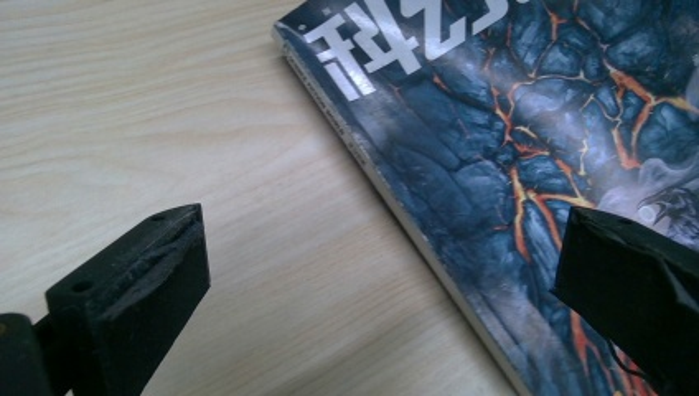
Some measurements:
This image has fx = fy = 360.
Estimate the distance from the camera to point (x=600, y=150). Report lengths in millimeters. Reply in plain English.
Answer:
Relative to the camera, point (x=600, y=150) sits at a depth of 171 mm.
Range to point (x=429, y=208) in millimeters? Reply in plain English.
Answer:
The distance from the camera to point (x=429, y=208) comes out to 145 mm.
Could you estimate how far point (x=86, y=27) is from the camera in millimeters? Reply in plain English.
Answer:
Along the camera's viewing axis, point (x=86, y=27) is 166 mm out.
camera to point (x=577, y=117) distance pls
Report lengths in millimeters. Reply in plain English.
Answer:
The depth at point (x=577, y=117) is 175 mm.
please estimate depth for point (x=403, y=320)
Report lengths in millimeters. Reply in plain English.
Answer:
Relative to the camera, point (x=403, y=320) sits at a depth of 130 mm.
